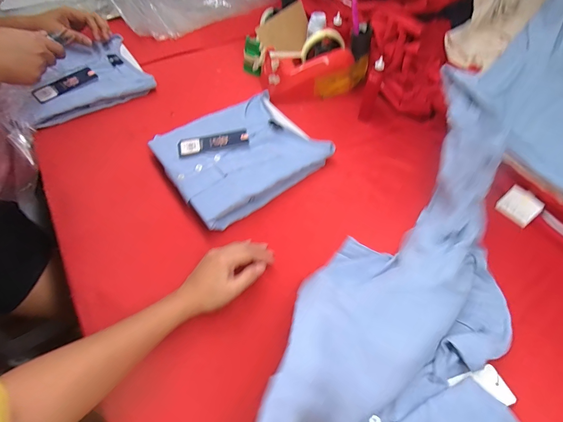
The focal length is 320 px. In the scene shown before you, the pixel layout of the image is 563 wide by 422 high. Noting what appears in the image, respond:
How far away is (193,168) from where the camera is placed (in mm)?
533

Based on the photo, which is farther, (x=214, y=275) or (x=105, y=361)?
(x=214, y=275)

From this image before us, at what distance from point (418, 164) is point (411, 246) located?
0.196 metres

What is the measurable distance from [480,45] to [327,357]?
58.8cm

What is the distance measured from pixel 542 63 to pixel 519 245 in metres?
0.289

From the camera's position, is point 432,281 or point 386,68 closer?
point 432,281

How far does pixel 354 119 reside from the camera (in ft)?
2.181

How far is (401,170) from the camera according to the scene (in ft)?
1.967

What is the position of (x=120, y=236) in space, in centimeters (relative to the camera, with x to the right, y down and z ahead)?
(-26.8, 4.3, 53.6)

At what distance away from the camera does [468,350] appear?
0.397m

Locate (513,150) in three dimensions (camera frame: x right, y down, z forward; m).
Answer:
(0.360, -0.095, 0.499)

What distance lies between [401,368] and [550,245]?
1.133ft

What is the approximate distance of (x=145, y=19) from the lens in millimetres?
827

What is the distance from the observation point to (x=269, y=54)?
2.075 feet

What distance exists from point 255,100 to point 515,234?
1.732 ft

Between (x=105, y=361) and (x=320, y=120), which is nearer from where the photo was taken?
(x=105, y=361)

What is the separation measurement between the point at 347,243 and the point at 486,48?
0.424m

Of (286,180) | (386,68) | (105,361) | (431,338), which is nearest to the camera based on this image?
(105,361)

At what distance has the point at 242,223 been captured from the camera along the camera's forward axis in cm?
53.1

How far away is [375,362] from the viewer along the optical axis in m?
0.351

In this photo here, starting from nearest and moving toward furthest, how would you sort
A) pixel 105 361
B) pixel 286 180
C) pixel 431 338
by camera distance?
pixel 105 361, pixel 431 338, pixel 286 180

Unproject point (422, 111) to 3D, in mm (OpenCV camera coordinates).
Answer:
(279, -197, 635)

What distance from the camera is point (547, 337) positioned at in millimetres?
447
